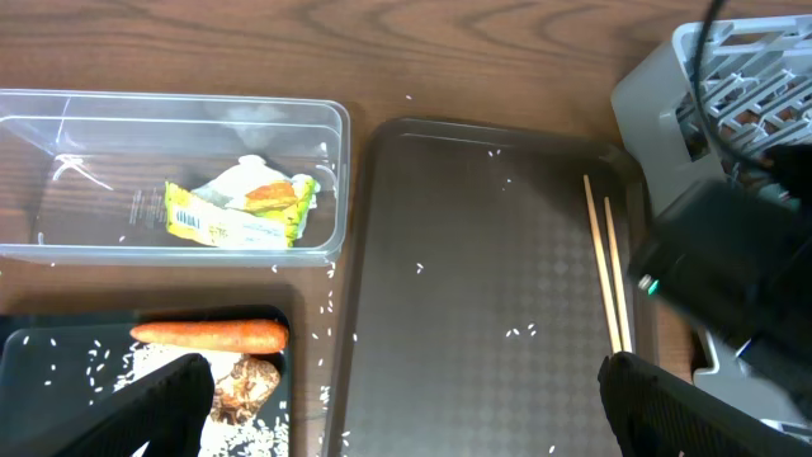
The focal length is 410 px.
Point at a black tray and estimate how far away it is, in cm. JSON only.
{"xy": [452, 387], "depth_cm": 37.7}
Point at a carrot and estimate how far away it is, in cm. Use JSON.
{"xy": [249, 337], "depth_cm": 35.2}
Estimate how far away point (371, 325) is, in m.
0.387
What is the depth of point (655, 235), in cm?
19.3
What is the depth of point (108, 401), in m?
0.069
